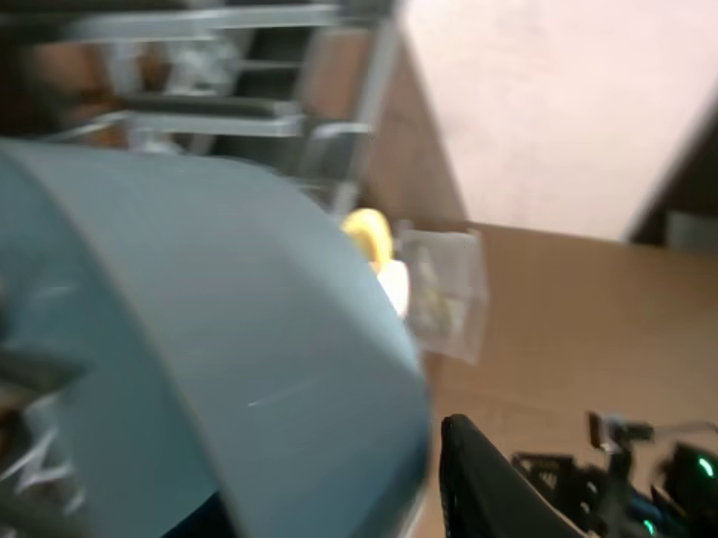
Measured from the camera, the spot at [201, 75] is 0.249 metres away.
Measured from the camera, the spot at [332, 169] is 0.234 metres away.
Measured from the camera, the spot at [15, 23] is 0.163 metres away.
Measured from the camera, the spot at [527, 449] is 1.048 metres away.
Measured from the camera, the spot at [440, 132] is 0.787 metres away.
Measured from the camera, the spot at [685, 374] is 0.987 metres away.
